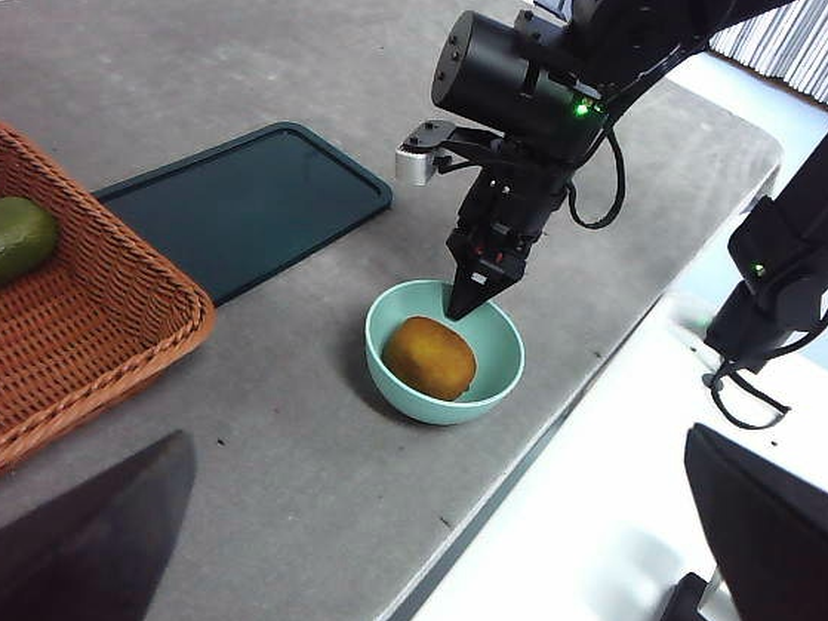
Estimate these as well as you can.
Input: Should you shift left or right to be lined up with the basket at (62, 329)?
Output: Left
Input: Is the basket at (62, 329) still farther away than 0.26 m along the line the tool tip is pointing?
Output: Yes
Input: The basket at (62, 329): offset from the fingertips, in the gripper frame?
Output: Left by 0.267 m, down by 0.125 m, forward by 0.328 m
